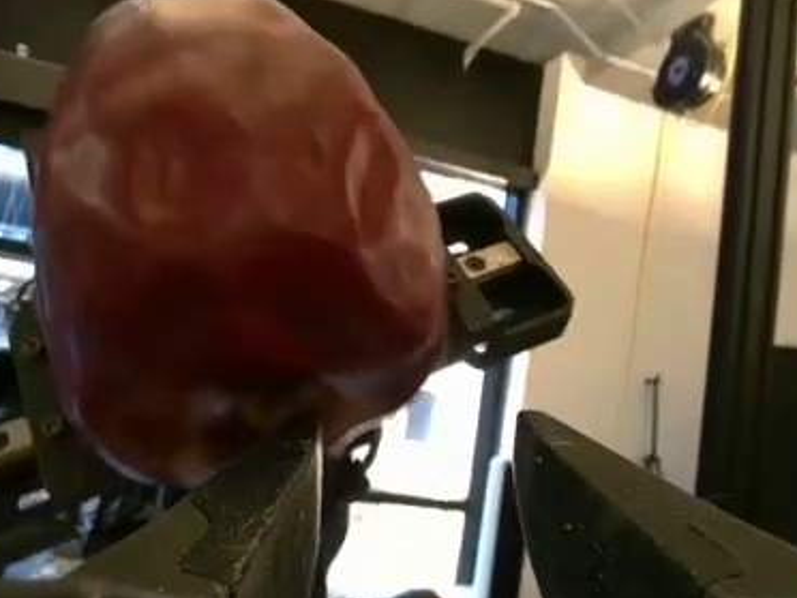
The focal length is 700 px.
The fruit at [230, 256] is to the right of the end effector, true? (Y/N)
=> N.
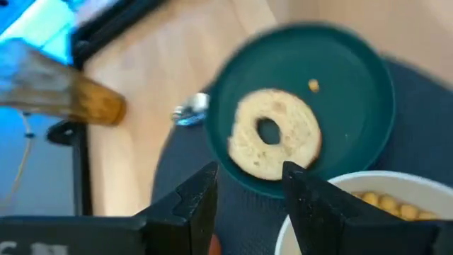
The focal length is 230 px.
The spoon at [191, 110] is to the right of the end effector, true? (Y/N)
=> N.
